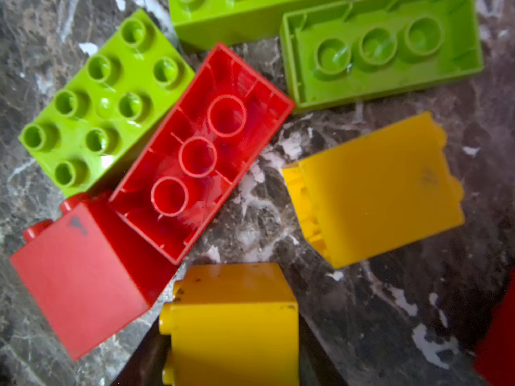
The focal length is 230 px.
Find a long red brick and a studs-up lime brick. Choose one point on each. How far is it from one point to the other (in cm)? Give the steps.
Long red brick: pixel (203, 155), depth ≈ 8.5 cm
Studs-up lime brick: pixel (107, 103), depth ≈ 8.2 cm
Difference across the image ≈ 3.8 cm
Depth difference = 8.5 - 8.2 = 0.3 cm
Straight-line distance = sqrt(difference across the image^2 + depth difference^2) = sqrt(3.8^2 + 0.3^2) = 3.8 cm
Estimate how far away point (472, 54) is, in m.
0.080
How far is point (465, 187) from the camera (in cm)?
9.4
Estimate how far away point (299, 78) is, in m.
0.089
